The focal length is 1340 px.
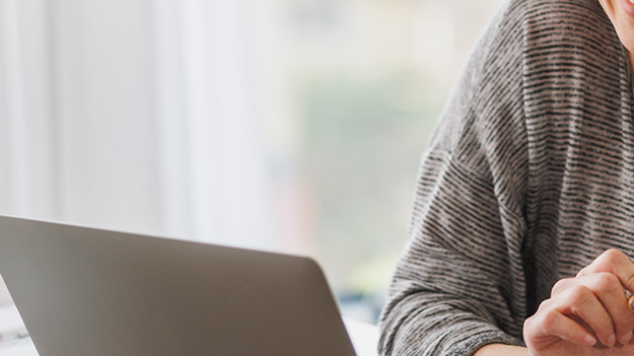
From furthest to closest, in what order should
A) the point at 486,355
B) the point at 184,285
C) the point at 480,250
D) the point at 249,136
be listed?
the point at 249,136
the point at 480,250
the point at 486,355
the point at 184,285

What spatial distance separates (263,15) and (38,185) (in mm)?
767

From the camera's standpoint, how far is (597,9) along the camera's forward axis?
4.85ft

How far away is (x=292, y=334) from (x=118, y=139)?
187 centimetres

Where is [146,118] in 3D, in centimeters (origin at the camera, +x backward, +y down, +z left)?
(-273, -12, 34)

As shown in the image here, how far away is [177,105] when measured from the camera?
2747 mm

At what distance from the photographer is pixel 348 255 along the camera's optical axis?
3245 millimetres

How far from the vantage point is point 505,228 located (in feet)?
4.71

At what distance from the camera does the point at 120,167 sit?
2.72 m

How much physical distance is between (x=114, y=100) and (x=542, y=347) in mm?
1774

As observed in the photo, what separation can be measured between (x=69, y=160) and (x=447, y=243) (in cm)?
144

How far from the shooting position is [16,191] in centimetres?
264

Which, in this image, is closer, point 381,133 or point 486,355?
point 486,355

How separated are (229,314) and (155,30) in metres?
1.87

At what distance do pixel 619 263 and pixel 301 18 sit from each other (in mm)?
2224

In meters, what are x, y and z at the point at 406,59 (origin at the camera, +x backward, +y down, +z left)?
(-3.15, -0.28, -0.21)

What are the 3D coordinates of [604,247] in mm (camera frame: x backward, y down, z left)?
(-1430, 76, -309)

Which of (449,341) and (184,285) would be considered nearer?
(184,285)

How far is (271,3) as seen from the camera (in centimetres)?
318

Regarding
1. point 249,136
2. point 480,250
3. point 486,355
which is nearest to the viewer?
point 486,355

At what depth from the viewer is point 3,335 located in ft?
4.77

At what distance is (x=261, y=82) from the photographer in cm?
313
